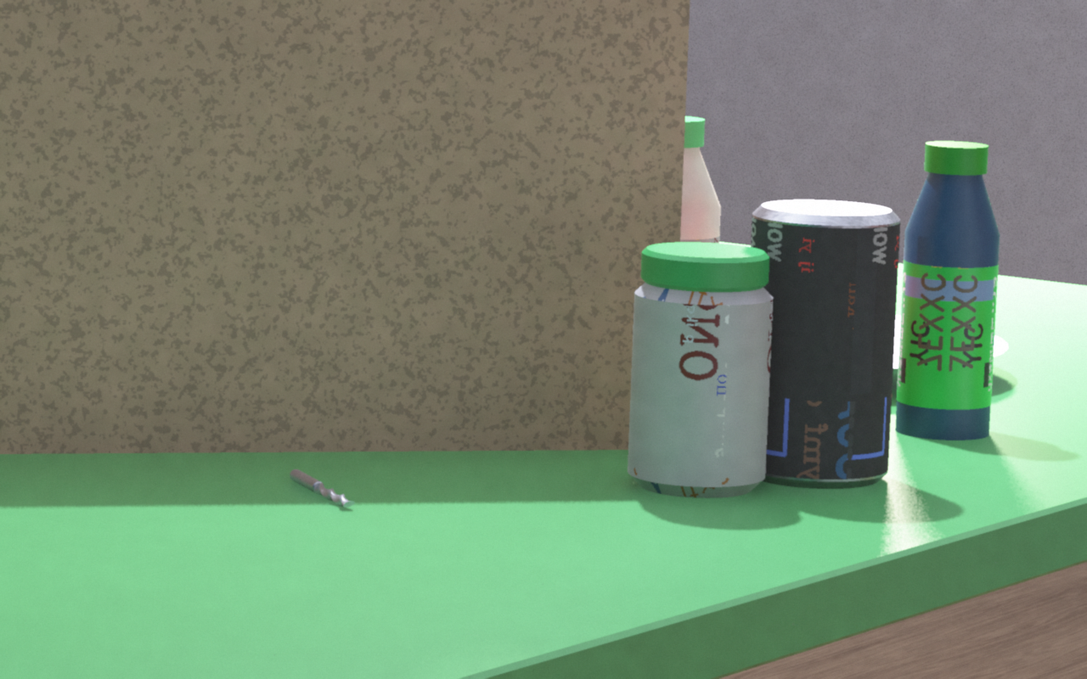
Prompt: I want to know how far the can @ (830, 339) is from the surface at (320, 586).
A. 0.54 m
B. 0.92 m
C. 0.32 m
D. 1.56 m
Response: C. 0.32 m

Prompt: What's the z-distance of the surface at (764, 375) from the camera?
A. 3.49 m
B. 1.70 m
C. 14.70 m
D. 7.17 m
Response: B. 1.70 m

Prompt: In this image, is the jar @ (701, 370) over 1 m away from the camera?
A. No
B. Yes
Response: B. Yes

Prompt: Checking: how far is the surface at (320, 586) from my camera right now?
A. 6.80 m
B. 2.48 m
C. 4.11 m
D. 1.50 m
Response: D. 1.50 m

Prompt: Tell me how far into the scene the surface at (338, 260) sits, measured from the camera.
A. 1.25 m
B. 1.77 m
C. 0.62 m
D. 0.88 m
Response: B. 1.77 m

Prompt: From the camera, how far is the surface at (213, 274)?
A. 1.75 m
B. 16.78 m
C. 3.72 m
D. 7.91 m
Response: A. 1.75 m

